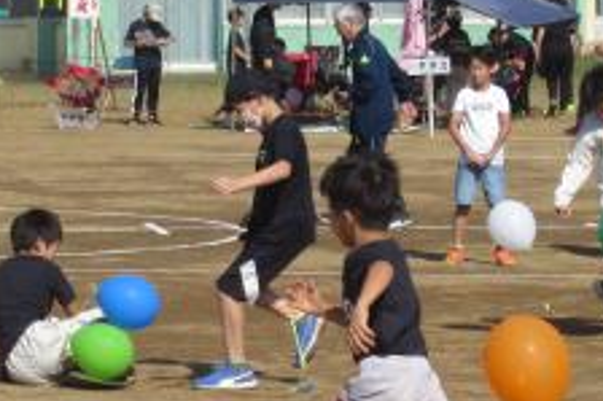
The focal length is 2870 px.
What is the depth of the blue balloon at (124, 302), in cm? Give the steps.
Endpoints: (95, 301), (162, 301)
Actual size ≈ 36.2 cm
Apparent size = 162 − 95 = 67 px
Distance = focal length × actual size / apparent size = 2870 × 36.2 / 67 = 1550.7 cm
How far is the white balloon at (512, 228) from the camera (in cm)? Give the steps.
Endpoints: (512, 198), (512, 252)
Actual size ≈ 33.4 cm
Apparent size = 252 − 198 = 54 px
Distance = focal length × actual size / apparent size = 2870 × 33.4 / 54 = 1775.1 cm
